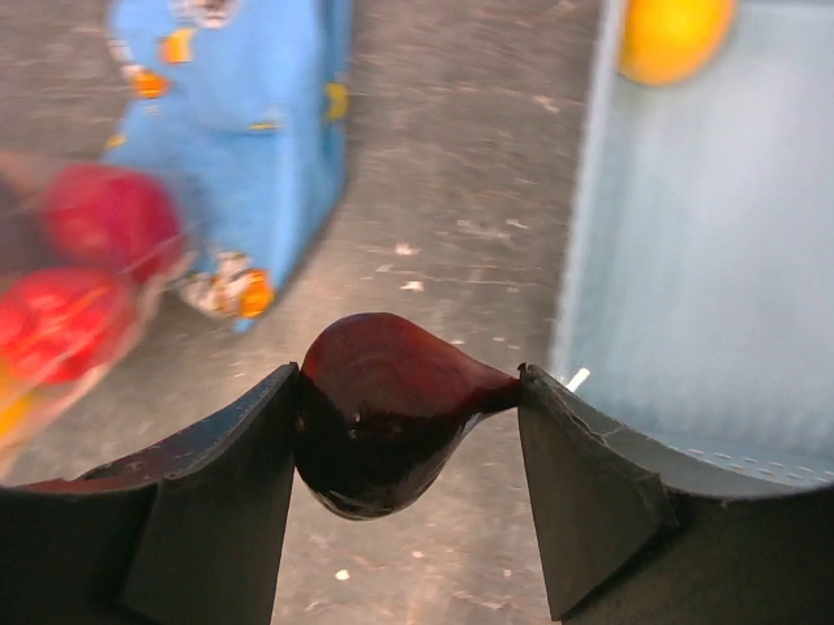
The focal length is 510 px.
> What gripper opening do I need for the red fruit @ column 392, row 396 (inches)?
Somewhere near 1.9 inches.
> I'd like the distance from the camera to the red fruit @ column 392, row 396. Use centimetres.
It's about 11.5 centimetres away.
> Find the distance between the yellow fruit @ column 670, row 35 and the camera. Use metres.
Estimated at 0.260 metres.
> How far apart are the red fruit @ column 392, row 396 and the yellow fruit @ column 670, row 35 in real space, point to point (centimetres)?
roughly 25.7 centimetres
